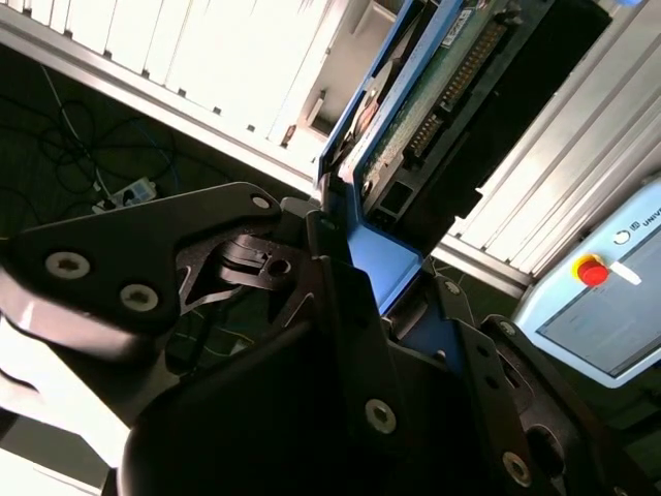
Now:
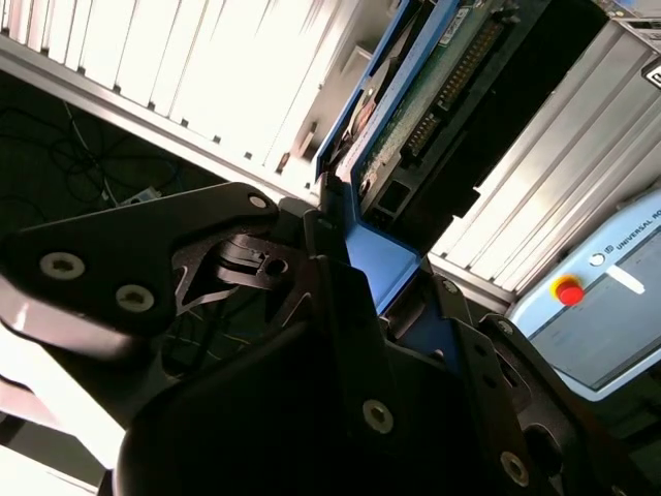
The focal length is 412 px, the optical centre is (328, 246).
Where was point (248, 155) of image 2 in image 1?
[251, 128]
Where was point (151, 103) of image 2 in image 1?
[145, 71]
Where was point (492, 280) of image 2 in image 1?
[508, 262]
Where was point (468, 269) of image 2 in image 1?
[483, 250]
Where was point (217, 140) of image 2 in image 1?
[217, 111]
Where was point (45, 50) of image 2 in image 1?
[28, 10]
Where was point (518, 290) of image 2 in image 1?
[536, 273]
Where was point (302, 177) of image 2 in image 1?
[309, 150]
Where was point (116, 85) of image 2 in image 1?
[106, 50]
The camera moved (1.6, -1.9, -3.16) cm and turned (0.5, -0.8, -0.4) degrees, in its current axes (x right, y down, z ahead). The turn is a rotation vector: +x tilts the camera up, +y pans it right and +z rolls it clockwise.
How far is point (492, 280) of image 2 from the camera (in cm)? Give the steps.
In image 1: (508, 262)
Lens distortion: small
Without the rotation = (508, 262) rotated by (-0.5, 0.8, 0.4) degrees = (515, 267)
Disparity in x = 515 - 492 = 23 px
Pixels from centre = 515 - 328 = 187 px
Depth = (focal length * move right - pixels from centre * move ahead) / disparity = (412 * 1.6 - 187 * (-3.16)) / 23 = (659.2 - (-590.92)) / 23 = 1250.12 / 23 = 54.4 cm
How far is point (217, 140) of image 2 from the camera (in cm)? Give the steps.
In image 1: (217, 111)
Lens distortion: small
Without the rotation = (217, 111) rotated by (-0.5, 0.8, 0.4) degrees = (224, 115)
Disparity in y = 115 - 140 = -25 px
Pixels from centre = 115 - 246 = -131 px
Depth = (focal length * move down - pixels from centre * move ahead) / disparity = (412 * (-1.9) - (-131) * (-3.16)) / (-25) = (-782.8 - 413.96) / (-25) = -1196.76 / (-25) = 47.9 cm
